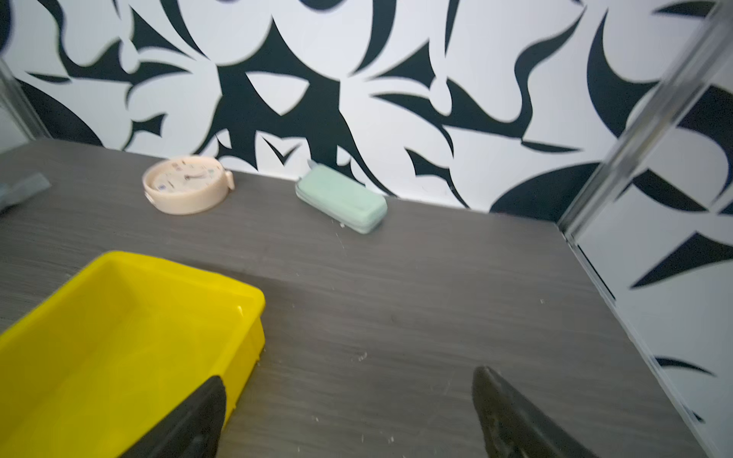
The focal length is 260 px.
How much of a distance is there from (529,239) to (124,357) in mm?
591

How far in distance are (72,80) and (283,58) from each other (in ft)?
1.510

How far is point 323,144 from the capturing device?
505 mm

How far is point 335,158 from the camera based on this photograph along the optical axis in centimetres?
51.7

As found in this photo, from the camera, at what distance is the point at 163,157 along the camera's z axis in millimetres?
563

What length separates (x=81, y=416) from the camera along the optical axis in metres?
0.219

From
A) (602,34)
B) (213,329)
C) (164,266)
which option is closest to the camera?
(164,266)

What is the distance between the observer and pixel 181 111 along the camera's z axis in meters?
0.517

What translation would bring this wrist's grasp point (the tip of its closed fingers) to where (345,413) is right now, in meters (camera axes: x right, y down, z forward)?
(-0.008, 0.111, 0.146)

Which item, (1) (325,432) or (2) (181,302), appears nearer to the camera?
(1) (325,432)

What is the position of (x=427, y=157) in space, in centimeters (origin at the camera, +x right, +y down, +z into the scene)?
(13.6, -12.6, 48.5)

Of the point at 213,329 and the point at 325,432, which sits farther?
the point at 213,329

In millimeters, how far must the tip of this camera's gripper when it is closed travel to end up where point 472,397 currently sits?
47

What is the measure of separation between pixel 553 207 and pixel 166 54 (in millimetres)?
774

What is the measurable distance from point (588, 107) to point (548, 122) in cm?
5.2

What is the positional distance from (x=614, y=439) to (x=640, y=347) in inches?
5.50

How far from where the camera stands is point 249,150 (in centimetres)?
53.9

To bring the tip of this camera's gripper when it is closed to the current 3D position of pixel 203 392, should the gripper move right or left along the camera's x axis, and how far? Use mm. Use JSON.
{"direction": "left", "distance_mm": 45}

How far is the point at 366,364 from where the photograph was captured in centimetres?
27.4

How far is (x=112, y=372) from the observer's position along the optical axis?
244 mm

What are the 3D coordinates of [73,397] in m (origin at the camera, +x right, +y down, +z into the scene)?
(-0.249, 0.140, 0.226)

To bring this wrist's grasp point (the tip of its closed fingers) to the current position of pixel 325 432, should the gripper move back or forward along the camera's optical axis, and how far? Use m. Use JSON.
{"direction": "forward", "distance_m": 0.135}

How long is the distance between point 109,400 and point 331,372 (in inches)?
7.80

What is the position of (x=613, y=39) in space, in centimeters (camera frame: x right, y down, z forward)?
(35.1, -24.1, 34.8)

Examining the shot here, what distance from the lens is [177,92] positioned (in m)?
0.497

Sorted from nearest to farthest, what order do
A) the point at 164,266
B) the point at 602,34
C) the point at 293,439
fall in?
the point at 293,439 → the point at 164,266 → the point at 602,34

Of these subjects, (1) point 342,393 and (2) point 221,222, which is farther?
(2) point 221,222
